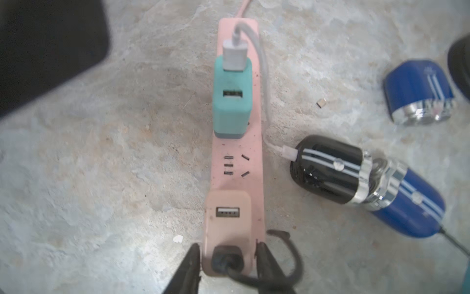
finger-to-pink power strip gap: 71 mm
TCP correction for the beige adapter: 2 mm left / 16 mm up
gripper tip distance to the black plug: 16 mm
